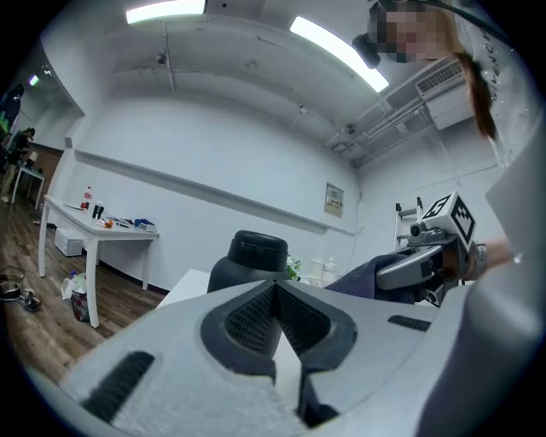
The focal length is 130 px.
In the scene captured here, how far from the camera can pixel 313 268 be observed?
2.503 feet

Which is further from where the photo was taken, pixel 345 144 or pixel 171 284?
pixel 345 144

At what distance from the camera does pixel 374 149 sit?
210.2 cm

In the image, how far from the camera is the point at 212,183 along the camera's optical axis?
154.9 centimetres

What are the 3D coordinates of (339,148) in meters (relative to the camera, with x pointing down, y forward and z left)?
(-1.403, 2.267, -1.338)

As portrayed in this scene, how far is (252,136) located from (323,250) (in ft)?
7.194

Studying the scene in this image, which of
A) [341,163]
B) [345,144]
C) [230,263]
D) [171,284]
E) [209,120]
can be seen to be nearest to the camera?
[230,263]

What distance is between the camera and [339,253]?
2220 mm

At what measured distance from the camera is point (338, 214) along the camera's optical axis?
221.6cm

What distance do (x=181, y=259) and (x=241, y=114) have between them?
7.681ft

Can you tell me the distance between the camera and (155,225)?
1.296 metres

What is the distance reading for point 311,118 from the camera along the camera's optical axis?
1.825 m

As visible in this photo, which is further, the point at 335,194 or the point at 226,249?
the point at 335,194

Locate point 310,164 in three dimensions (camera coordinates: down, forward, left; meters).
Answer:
(-0.924, 2.113, -0.631)

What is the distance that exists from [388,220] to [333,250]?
1119 mm

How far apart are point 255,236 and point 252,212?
1599mm

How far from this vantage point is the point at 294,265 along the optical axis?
1.872 feet

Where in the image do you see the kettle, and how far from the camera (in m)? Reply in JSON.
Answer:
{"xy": [247, 260], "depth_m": 0.167}
